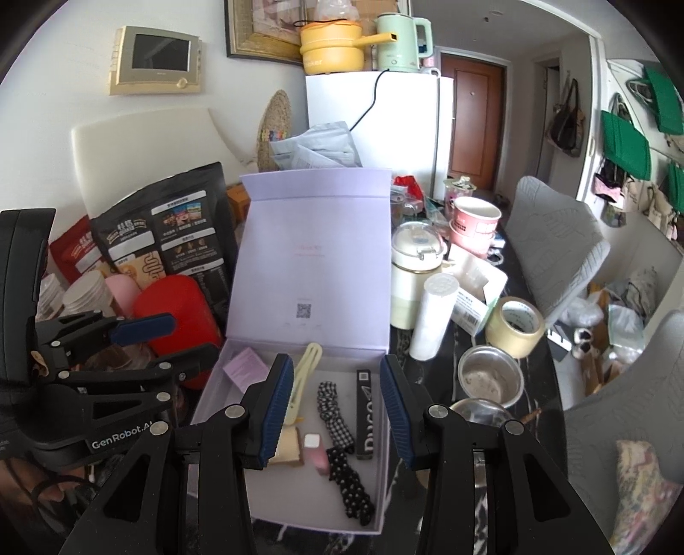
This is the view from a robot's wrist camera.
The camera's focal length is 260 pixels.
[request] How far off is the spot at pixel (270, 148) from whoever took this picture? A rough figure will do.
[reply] 52 cm.
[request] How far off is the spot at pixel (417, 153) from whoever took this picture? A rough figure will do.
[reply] 79 cm.
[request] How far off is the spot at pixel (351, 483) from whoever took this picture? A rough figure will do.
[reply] 23 cm.
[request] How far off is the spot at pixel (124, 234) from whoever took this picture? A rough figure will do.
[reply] 29 cm.
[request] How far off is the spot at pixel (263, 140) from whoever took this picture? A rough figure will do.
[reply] 49 cm.
